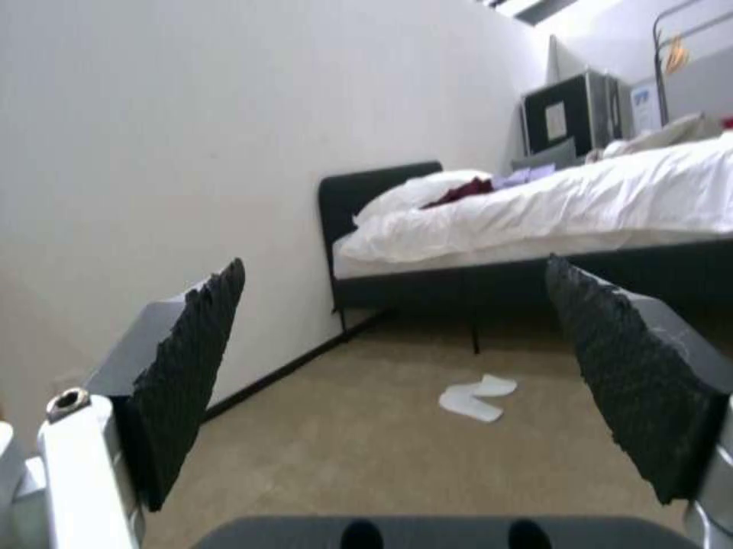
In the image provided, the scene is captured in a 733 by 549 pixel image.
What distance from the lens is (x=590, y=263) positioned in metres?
1.400

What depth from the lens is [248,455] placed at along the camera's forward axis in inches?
58.55

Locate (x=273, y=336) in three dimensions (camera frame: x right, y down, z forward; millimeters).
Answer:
(-541, 266, 2163)

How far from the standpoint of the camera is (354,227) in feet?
8.458

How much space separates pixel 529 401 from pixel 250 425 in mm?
1202

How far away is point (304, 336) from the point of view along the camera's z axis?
7.564 ft

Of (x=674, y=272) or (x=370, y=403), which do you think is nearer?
(x=674, y=272)

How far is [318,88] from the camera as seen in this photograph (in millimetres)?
2465

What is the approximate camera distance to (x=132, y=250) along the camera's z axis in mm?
1685

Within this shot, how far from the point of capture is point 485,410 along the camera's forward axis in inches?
52.93

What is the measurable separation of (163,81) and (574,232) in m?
1.891

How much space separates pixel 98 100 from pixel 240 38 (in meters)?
0.783

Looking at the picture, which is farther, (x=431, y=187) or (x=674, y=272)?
(x=431, y=187)

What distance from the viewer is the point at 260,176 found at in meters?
2.149

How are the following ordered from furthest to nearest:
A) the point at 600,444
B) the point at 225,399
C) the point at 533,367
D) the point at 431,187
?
the point at 431,187 → the point at 225,399 → the point at 533,367 → the point at 600,444

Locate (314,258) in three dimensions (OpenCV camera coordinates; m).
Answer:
(-0.338, -0.079, 2.382)

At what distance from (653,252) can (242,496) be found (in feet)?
5.022

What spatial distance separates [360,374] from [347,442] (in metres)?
0.589

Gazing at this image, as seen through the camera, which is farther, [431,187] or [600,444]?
[431,187]

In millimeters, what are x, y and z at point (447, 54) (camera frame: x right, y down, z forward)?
(761, -1575, 3546)

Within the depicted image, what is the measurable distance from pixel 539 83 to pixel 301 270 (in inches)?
173.85

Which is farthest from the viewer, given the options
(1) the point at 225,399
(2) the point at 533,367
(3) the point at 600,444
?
(1) the point at 225,399

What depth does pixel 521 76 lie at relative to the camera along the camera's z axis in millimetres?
4740
